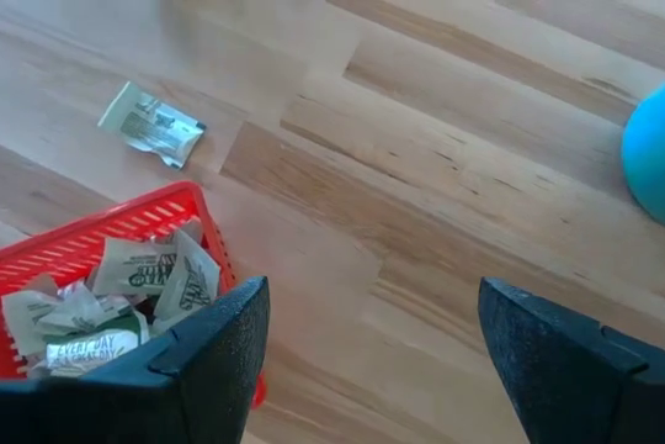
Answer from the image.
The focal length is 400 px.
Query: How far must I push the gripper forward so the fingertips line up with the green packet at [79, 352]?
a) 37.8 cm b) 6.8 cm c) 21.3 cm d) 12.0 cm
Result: b
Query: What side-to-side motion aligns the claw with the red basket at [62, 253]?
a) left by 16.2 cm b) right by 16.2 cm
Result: a
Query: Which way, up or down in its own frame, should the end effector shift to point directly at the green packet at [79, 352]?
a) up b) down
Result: b
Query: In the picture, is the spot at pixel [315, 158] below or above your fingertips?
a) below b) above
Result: b
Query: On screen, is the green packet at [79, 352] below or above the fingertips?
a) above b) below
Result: b
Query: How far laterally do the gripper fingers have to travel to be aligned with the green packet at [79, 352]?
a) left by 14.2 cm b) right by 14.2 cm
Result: a
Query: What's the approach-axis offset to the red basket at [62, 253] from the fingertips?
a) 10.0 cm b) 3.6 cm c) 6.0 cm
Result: a
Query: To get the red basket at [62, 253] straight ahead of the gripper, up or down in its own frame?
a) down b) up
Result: a
